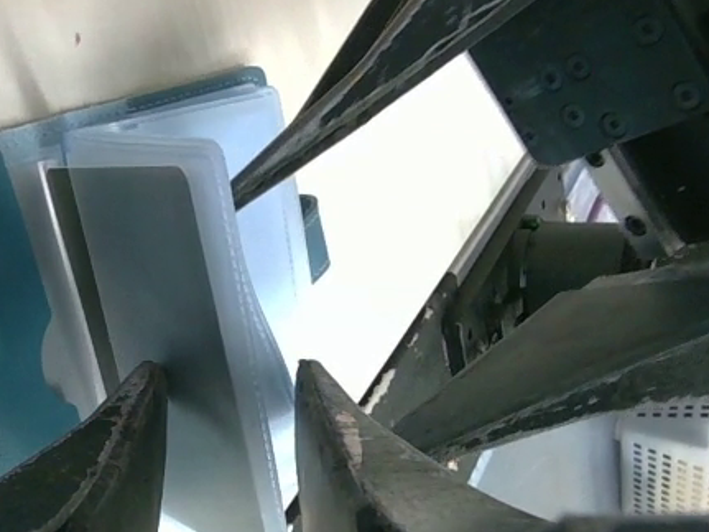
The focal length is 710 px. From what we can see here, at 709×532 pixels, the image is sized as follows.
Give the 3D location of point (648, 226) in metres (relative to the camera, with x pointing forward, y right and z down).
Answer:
(0.179, 0.067, -0.009)

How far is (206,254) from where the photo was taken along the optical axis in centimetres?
12.3

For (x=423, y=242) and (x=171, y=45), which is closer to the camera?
(x=171, y=45)

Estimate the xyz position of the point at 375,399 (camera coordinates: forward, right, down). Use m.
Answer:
(0.306, 0.008, 0.057)

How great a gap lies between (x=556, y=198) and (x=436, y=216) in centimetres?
17.4

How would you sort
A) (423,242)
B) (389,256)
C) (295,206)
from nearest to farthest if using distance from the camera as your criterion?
1. (295,206)
2. (389,256)
3. (423,242)

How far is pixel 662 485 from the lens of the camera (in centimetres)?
78.1

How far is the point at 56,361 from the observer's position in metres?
0.15

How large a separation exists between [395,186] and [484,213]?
0.367 ft

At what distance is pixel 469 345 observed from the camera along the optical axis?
1.235ft

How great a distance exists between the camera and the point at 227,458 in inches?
5.53

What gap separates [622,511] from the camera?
85.0cm

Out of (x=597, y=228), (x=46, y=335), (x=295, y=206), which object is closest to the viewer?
(x=46, y=335)

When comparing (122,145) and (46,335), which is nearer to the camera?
(122,145)

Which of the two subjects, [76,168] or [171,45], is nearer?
[76,168]

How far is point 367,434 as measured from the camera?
102 mm

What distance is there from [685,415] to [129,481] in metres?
0.76

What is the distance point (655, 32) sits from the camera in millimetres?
146

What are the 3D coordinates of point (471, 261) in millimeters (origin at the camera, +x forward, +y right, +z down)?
(396, 60, -2)

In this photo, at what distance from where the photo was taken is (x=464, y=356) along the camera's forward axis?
371 millimetres

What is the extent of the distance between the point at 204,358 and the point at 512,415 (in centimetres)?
6.0

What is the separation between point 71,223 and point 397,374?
205 mm
